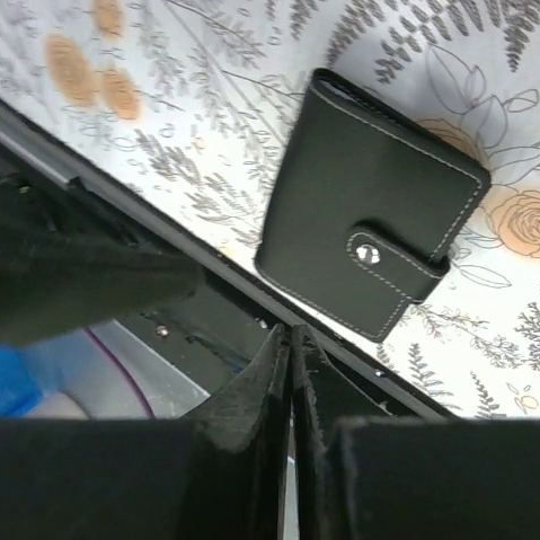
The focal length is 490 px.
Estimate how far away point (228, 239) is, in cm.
27.7
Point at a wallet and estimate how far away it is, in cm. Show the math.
Position in the image: (380, 189)
Opposite edges: (281, 167), (447, 260)
Apparent size = sqrt((447 - 281)**2 + (260 - 167)**2) = 190 px
True size ~ 7.8 cm
Distance from the camera = focal length * true size / apparent size = 490 * 7.8 / 190 = 20.1 cm
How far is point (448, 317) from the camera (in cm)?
21.9
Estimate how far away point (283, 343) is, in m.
0.126
